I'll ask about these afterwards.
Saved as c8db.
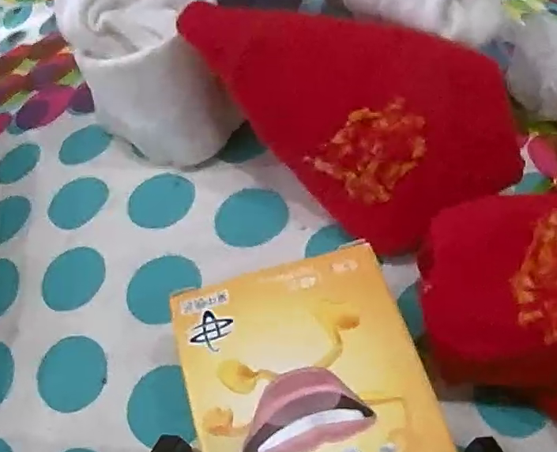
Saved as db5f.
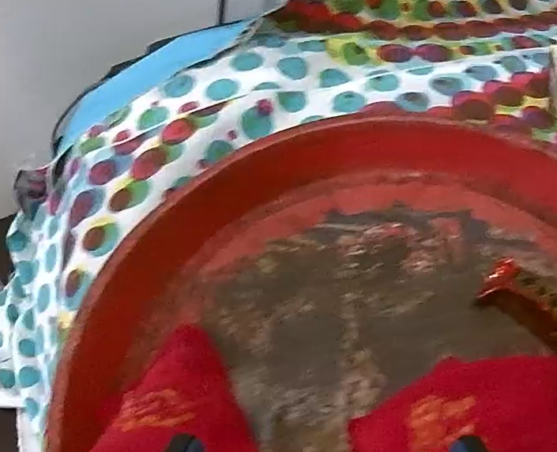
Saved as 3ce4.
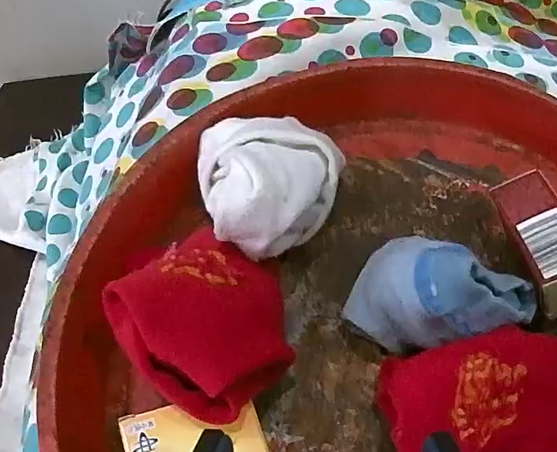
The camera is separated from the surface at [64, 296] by 17.9 cm.
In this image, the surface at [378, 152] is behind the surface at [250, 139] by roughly 7.0 cm.
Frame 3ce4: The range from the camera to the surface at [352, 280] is 21.7 cm.
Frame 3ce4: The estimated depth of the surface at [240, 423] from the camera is 15.4 cm.
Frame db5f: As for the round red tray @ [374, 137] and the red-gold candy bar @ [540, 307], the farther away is the round red tray.
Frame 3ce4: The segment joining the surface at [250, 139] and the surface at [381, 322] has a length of 8.6 cm.
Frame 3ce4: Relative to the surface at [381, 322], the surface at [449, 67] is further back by 7.3 cm.
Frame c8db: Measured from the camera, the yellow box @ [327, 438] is 8.9 cm away.
